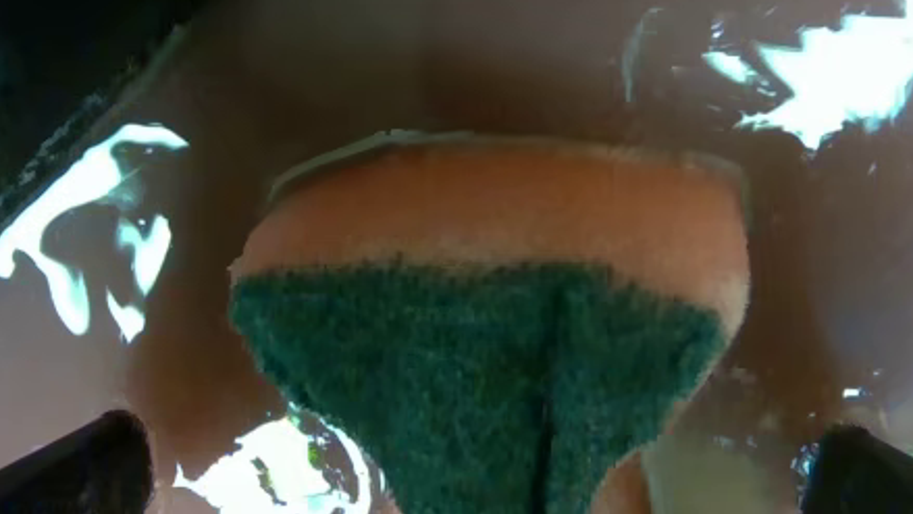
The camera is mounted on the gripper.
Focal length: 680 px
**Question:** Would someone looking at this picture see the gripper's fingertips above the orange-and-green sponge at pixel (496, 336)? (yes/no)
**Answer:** no

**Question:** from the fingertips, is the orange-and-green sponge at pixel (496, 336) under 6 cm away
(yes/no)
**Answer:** yes

